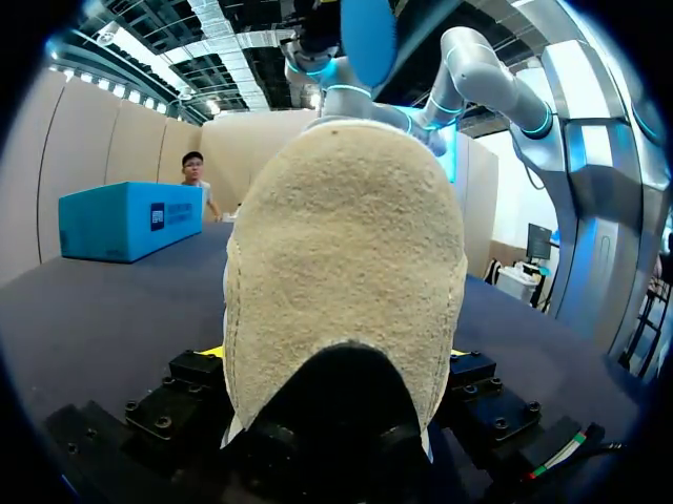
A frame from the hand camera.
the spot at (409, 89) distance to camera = 4.36 metres
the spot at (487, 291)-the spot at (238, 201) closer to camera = the spot at (487, 291)
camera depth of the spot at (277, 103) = 4.70 metres
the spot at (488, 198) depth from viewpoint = 2.31 metres
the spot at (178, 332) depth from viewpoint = 0.14 metres
